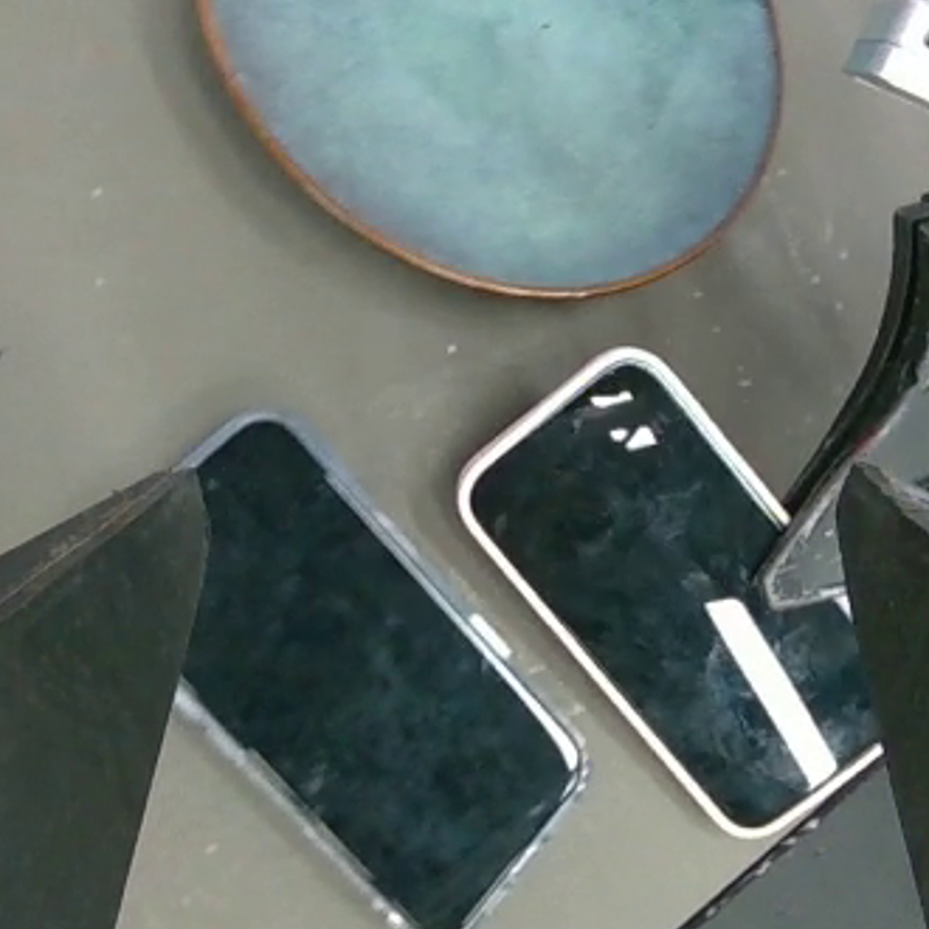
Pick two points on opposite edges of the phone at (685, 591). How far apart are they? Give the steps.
Actual size: about 16.4 cm
Edge pixels: (537, 409), (844, 787)
Size in the image = sqrt((844 - 537)^2 + (787 - 409)^2) = 487 px
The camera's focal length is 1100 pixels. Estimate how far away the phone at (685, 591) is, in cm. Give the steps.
Distance = focal length * actual size / size in the image = 1100 * 16.4 / 487 = 37.0 cm
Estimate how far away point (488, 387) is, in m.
0.356
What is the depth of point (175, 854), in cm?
28.7
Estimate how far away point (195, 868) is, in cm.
28.8
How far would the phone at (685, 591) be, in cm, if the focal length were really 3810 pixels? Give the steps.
Distance = focal length * actual size / size in the image = 3810 * 16.4 / 487 = 128.3 cm
